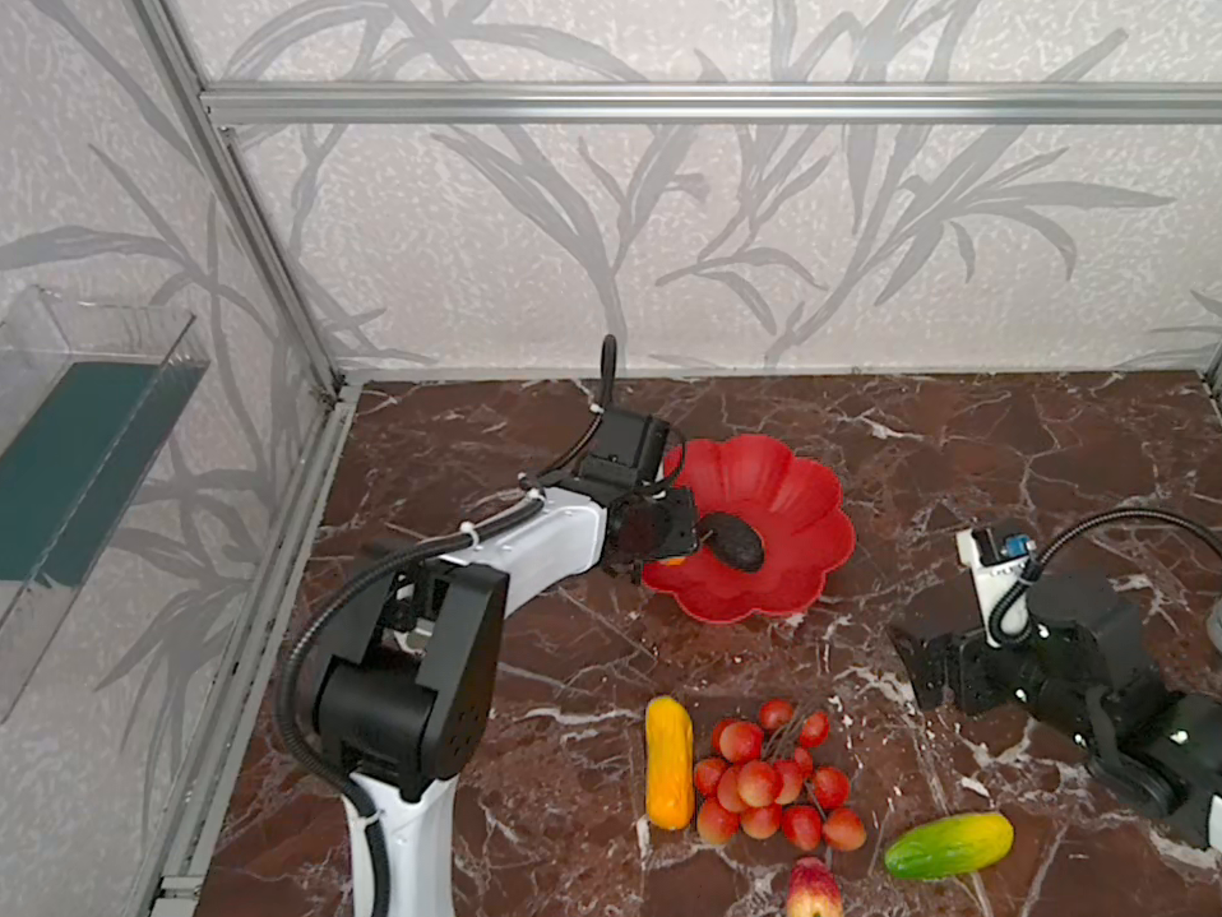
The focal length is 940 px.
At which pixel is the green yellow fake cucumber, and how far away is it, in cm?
(947, 844), 81.9 cm
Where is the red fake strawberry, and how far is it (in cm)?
(814, 903), 78.3 cm
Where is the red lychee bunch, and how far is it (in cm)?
(763, 781), 81.1 cm
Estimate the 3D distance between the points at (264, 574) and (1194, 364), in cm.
121.5
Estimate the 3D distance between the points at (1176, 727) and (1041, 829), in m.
0.333
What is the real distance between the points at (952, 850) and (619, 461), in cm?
44.5
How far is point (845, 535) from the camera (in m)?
1.024
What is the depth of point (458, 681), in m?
0.537
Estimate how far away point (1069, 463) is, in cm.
116.6
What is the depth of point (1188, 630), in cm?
100.5
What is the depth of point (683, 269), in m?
1.154
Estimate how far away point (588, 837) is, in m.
0.863
